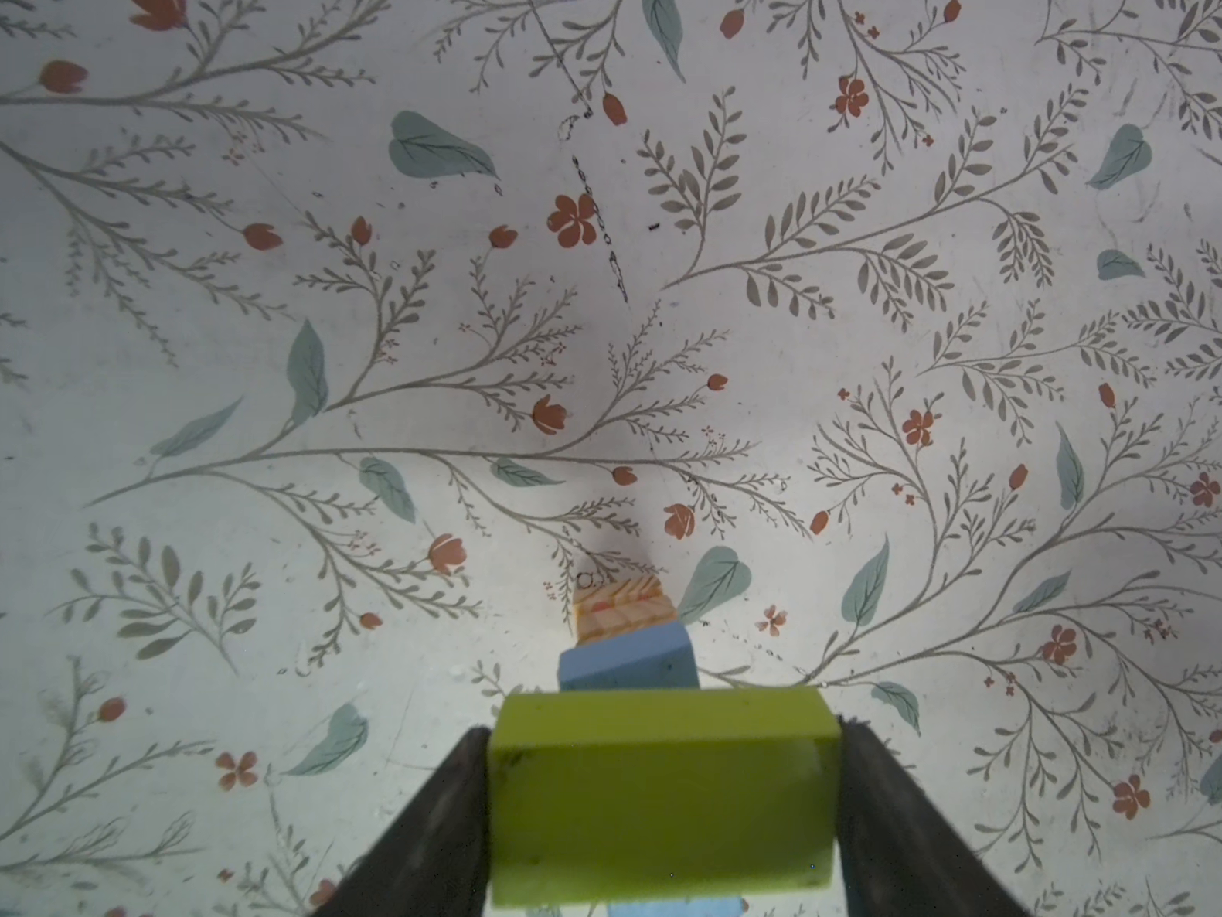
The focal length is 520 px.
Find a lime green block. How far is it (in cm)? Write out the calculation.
Position in the image: (655, 794)
Opposite edges: (489, 800), (837, 793)
Span in the image = sqrt((837 - 489)^2 + (800 - 793)^2) = 348 px
Actual span: about 5.7 cm
Depth = focal length * actual span / span in the image = 520 * 5.7 / 348 = 8.5 cm
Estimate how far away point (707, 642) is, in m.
0.188
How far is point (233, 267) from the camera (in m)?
0.156
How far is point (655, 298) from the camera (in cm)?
17.8
